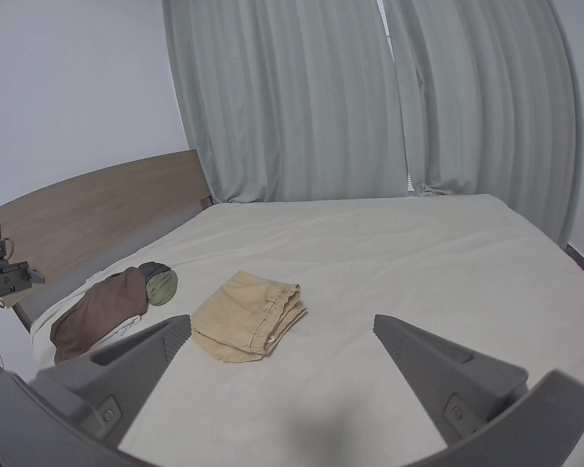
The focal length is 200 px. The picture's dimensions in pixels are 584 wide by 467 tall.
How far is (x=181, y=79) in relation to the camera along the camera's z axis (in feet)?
3.524

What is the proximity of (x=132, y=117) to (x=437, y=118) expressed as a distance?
70.94 inches

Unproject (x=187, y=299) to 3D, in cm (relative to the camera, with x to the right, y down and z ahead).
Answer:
(-31.8, 20.6, 54.8)

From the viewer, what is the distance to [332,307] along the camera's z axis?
45.7cm

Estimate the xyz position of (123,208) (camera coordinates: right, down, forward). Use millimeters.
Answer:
(-940, -124, 876)

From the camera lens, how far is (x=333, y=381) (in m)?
0.296

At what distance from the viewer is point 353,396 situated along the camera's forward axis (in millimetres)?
264

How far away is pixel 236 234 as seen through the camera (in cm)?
94.0

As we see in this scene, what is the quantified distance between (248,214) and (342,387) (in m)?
1.053

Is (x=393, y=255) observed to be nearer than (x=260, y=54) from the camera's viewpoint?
Yes

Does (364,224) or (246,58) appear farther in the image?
(246,58)

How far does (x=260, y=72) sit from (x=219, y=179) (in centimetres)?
83.9

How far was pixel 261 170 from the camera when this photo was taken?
1296 millimetres

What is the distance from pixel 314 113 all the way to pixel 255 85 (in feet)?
1.383

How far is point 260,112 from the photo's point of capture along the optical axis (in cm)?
110.9

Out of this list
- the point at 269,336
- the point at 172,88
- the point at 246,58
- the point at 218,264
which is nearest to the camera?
the point at 269,336

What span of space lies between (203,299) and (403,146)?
1210 millimetres

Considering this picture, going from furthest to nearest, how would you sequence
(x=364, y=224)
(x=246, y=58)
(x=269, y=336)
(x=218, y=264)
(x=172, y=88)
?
(x=172, y=88) → (x=246, y=58) → (x=364, y=224) → (x=218, y=264) → (x=269, y=336)

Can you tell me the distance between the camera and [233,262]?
2.335 ft

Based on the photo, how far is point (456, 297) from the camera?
1.278ft

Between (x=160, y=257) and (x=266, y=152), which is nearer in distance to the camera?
(x=160, y=257)

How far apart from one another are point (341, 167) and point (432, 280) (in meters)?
0.881

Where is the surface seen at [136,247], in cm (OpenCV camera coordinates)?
(-91.0, 9.7, 96.7)
